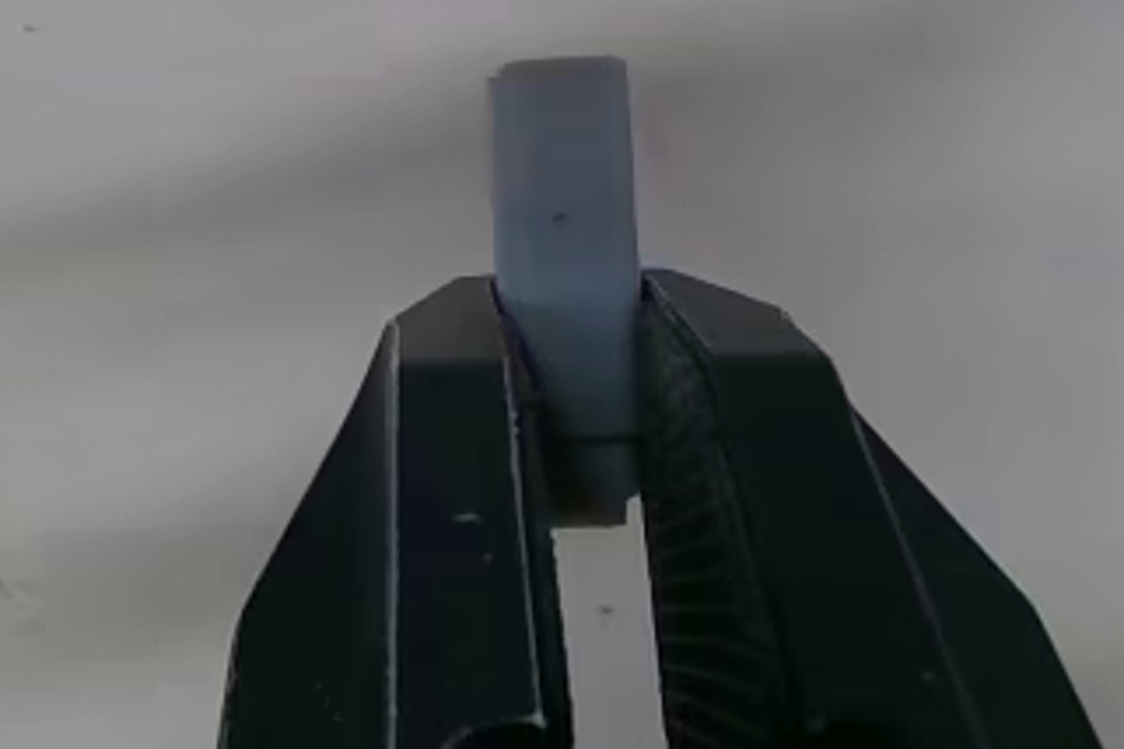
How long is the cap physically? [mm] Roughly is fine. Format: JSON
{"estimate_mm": 32}
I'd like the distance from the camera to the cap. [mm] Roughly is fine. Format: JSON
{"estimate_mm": 93}
